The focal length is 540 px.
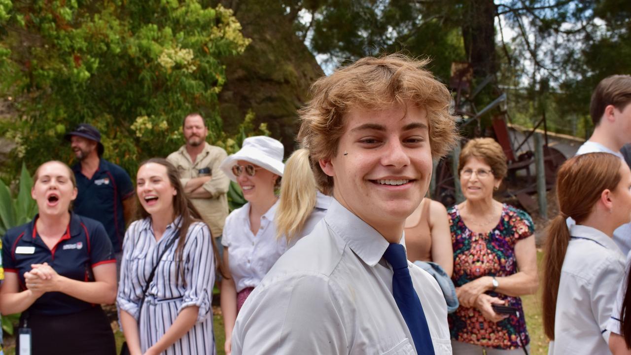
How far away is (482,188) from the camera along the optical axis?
3.54 metres

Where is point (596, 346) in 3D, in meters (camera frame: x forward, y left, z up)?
(2.38, -1.24, -0.74)

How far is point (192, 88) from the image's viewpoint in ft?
24.9

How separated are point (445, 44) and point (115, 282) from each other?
30.8 feet

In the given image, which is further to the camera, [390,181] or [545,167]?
[545,167]

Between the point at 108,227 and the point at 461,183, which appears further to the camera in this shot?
the point at 108,227

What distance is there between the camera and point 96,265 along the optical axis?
139 inches

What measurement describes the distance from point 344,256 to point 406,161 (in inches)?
12.0

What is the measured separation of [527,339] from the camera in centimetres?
341

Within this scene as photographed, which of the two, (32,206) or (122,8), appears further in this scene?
(122,8)

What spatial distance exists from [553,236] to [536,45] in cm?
979

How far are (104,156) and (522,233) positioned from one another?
5701 millimetres

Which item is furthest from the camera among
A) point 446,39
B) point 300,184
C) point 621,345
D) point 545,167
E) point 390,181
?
point 545,167

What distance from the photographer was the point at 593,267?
241cm

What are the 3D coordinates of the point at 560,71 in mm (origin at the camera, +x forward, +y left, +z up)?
(11242, -5095, 2207)

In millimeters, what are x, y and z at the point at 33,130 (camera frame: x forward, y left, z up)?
(7164, 3736, 623)

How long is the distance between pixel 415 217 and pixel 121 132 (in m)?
5.49

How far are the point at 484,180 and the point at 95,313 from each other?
2.70 metres

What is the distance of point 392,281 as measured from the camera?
147cm

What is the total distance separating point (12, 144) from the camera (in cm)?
934

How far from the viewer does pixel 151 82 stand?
7.63 m

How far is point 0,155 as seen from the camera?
920 cm

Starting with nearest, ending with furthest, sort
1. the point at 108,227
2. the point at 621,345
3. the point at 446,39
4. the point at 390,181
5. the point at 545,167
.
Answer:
the point at 390,181, the point at 621,345, the point at 108,227, the point at 446,39, the point at 545,167
